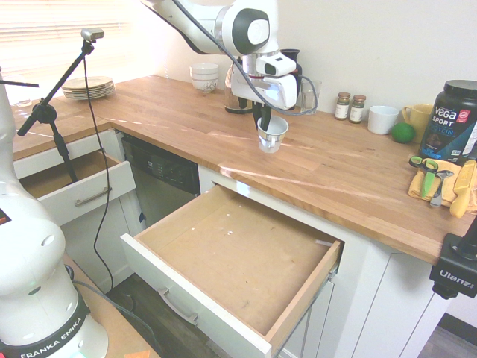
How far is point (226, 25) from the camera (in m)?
0.569
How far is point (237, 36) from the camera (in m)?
0.568
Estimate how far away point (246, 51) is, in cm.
59.6
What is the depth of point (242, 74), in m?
0.752
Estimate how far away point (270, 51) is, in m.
0.666
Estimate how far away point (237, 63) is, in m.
0.773
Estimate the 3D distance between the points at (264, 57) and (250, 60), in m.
0.036
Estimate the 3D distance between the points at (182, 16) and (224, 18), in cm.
8.7
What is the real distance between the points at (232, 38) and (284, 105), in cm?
20.0
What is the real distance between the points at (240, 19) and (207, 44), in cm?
9.6
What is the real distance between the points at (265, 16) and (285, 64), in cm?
11.0
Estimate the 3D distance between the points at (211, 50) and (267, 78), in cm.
14.5
